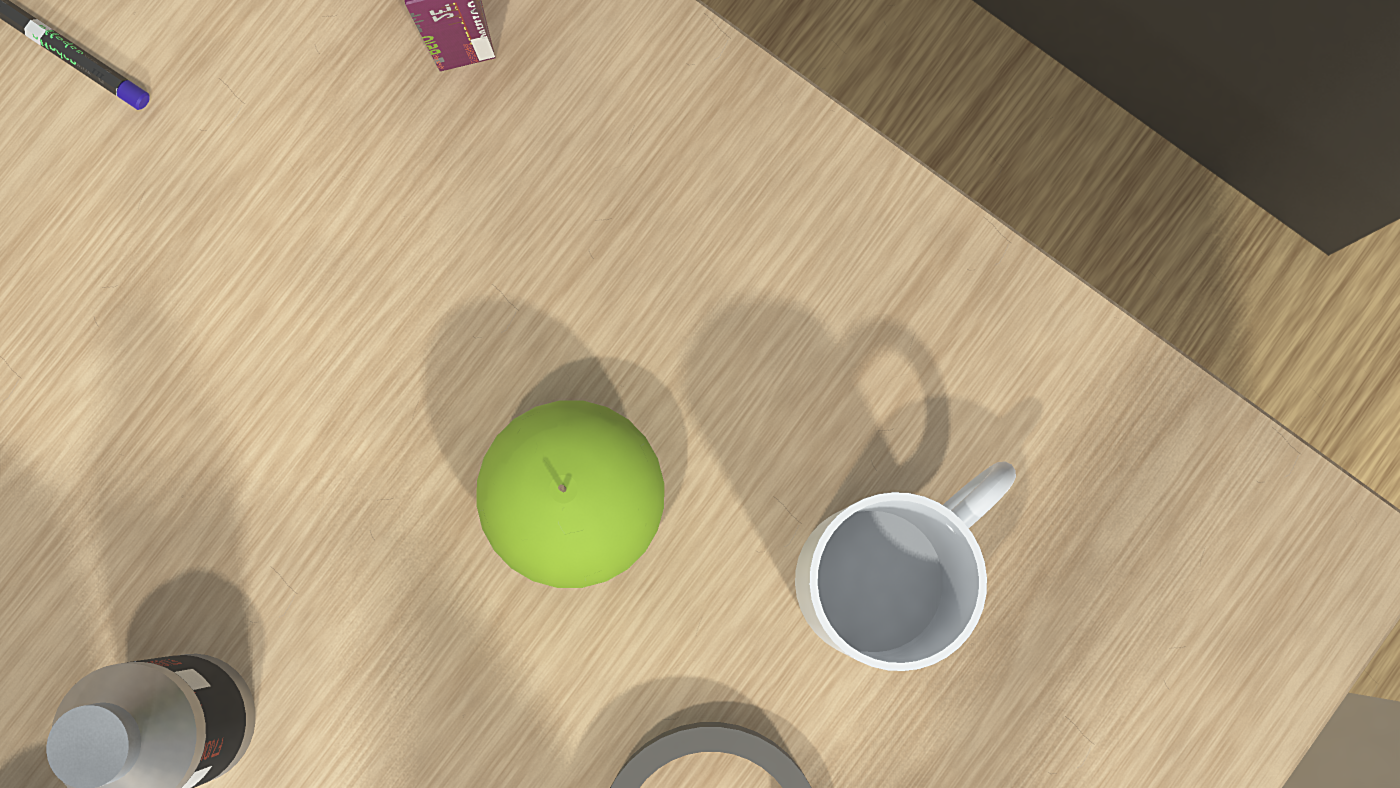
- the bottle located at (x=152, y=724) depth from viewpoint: 59.3 cm
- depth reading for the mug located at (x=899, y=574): 69.2 cm
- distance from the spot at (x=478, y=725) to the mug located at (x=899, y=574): 19.7 cm
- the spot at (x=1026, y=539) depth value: 69.7 cm
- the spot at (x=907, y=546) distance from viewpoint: 69.3 cm
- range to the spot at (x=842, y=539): 69.3 cm
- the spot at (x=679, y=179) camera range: 71.7 cm
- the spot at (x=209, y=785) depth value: 68.5 cm
